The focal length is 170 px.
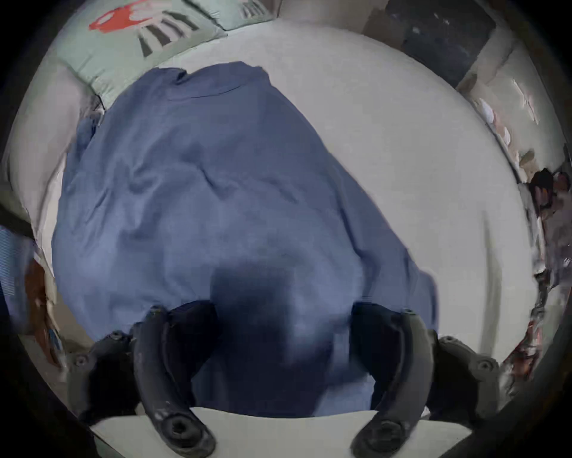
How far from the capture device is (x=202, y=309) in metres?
0.083

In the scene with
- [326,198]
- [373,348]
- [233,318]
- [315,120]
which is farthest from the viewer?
[315,120]

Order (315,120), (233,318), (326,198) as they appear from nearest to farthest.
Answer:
(233,318), (326,198), (315,120)

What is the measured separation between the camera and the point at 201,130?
11.5cm

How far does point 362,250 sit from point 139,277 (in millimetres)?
156

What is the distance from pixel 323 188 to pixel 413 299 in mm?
109

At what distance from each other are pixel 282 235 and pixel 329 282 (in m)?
0.041

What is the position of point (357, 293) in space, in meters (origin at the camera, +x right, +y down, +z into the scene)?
(0.046, 0.042, 0.098)

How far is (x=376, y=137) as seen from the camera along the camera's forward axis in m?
0.131

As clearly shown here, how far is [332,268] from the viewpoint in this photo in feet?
0.327

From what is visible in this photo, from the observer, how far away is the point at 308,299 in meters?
0.095

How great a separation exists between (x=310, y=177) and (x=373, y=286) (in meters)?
0.086

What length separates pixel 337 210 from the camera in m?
0.110

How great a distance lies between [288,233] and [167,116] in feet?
0.556

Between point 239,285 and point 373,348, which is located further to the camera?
point 239,285

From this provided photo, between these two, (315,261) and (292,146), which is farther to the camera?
(292,146)

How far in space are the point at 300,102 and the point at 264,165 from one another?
94 mm

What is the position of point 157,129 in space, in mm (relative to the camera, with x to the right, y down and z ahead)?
(-123, -95, 112)

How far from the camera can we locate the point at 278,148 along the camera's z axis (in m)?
0.118

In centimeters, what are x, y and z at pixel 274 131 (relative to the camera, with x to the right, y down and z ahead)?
(-1.0, -7.9, 12.3)

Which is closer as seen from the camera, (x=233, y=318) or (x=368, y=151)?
(x=233, y=318)

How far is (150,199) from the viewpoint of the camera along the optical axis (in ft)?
0.318

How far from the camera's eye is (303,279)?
9.7 cm
